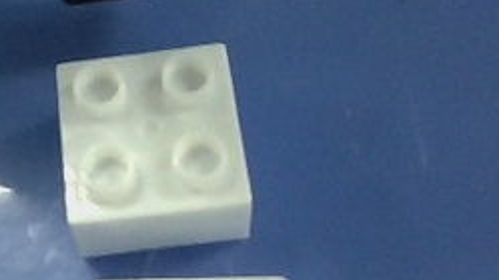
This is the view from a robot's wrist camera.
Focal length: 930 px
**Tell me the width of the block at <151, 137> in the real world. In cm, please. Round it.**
~3 cm

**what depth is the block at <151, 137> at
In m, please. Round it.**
~0.17 m

